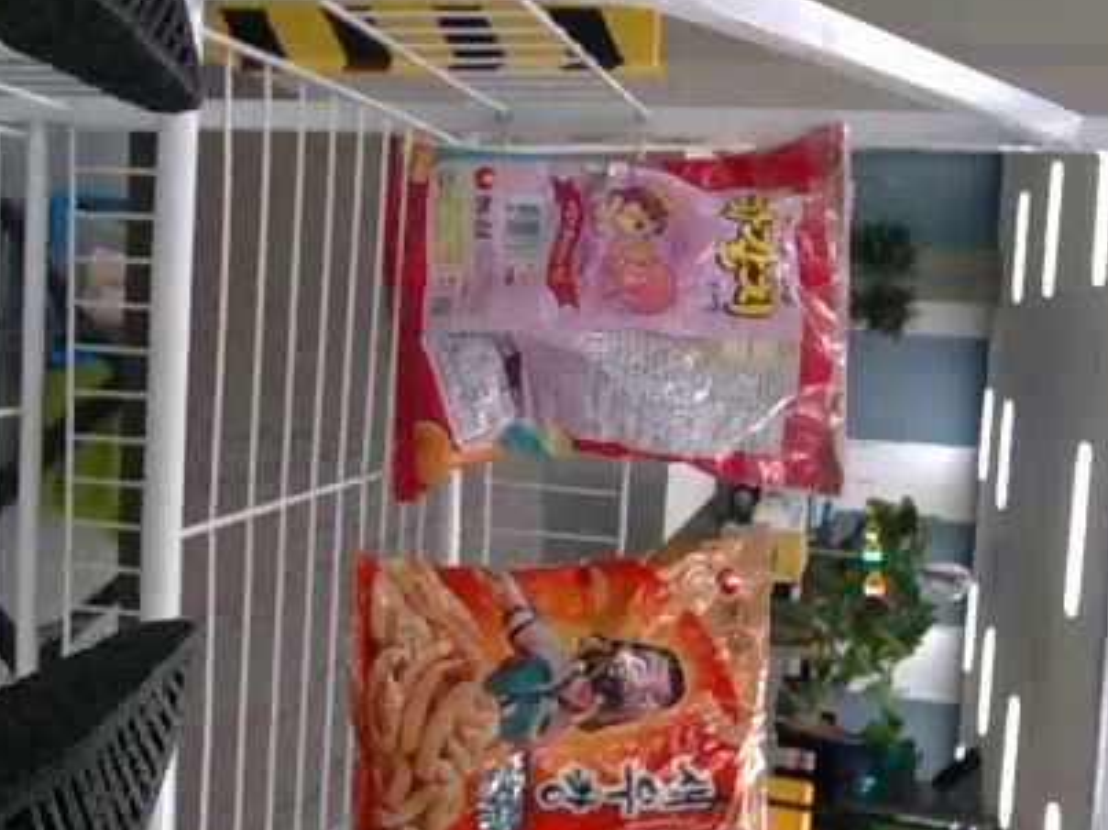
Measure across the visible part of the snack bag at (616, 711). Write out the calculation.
Physical size ≈ 19.9 cm
Opposite edges: (357, 730), (763, 701)
Size in the image = sqrt((763 - 357)^2 + (730 - 701)^2) = 407 px
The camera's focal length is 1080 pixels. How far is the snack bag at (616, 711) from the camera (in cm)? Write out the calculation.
Depth = focal length * physical size / size in the image = 1080 * 19.9 / 407 = 52.8 cm
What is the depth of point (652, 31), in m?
1.573
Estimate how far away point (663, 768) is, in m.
0.536
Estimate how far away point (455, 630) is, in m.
0.507
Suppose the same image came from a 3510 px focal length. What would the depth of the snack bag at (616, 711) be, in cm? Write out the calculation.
Depth = focal length * physical size / size in the image = 3510 * 19.9 / 407 = 171.6 cm
